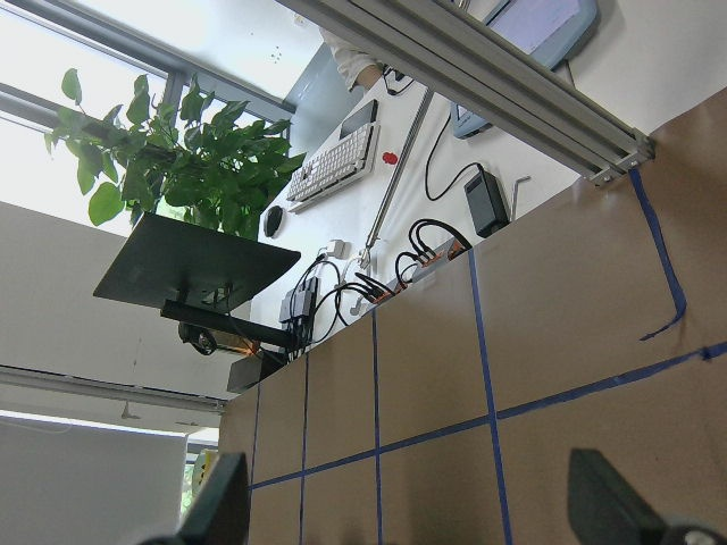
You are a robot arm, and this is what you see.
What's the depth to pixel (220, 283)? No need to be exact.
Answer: 4 ft.
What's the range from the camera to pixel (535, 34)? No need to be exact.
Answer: 3 ft.
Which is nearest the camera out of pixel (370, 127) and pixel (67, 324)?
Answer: Pixel (370, 127).
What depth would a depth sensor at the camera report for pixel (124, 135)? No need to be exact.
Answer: 9 ft.
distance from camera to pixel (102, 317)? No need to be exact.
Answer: 8 ft.
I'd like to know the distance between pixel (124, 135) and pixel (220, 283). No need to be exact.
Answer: 7 ft.
